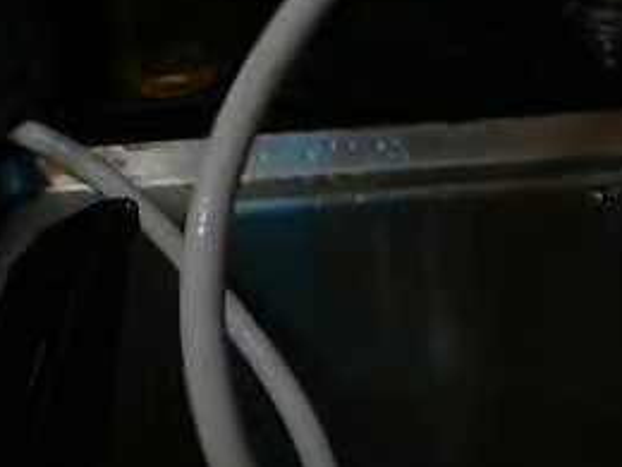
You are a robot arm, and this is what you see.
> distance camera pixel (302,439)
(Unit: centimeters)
33.3
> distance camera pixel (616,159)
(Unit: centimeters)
37.5
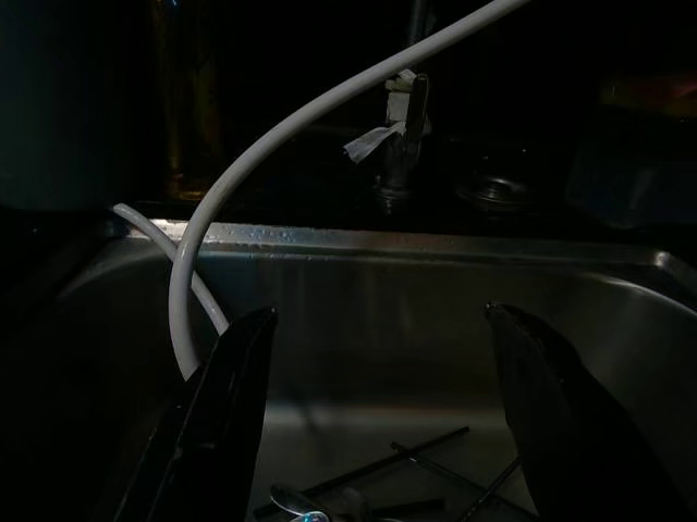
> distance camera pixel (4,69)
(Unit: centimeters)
28.9
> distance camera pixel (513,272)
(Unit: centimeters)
40.4
